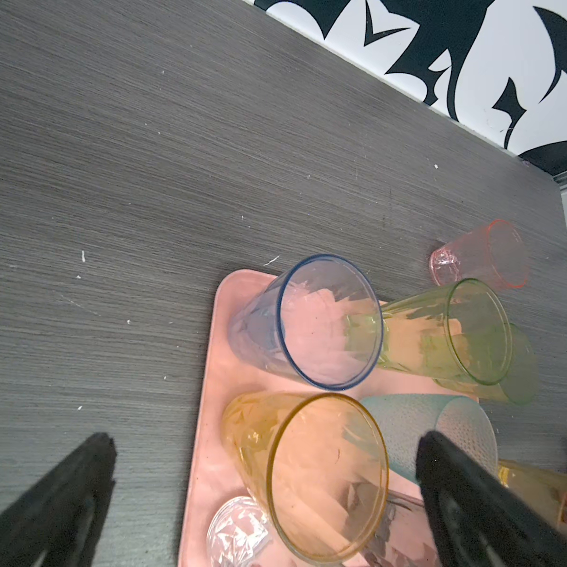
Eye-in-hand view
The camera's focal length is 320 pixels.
The pink tray located at (231, 379) is how far from the camera? No need to be exact.
313 mm.
In this picture, the pink tray located at (231, 379) is left of the gripper or right?
Left.
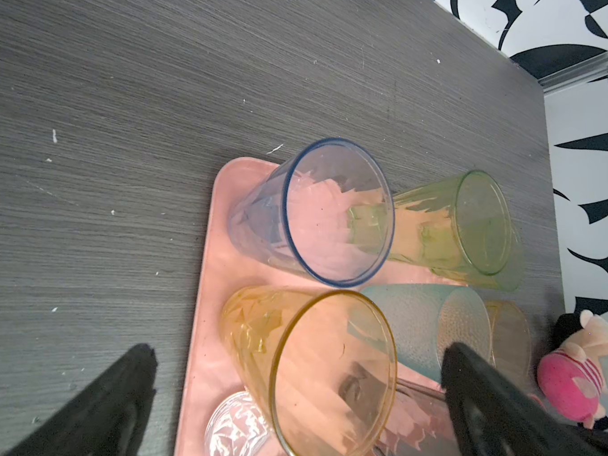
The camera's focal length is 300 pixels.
The salmon-pink tray located at (230, 272) is how far from the camera? No need to be exact.
279 mm.
In this picture, the salmon-pink tray located at (230, 272) is left of the gripper or right?
Left.
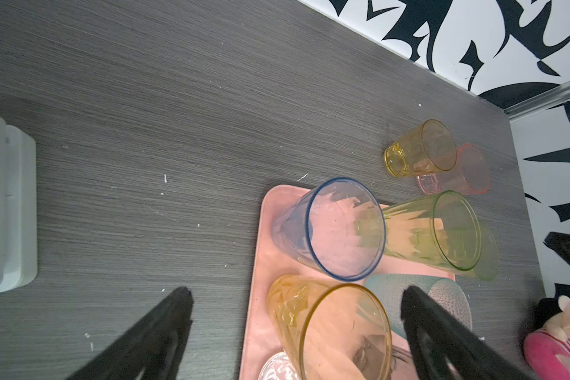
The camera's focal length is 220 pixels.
The pink tray located at (275, 264) is how far from the camera? No need to be exact.
297 mm.
In this picture, the pink tray located at (275, 264) is left of the gripper or right?
Left.
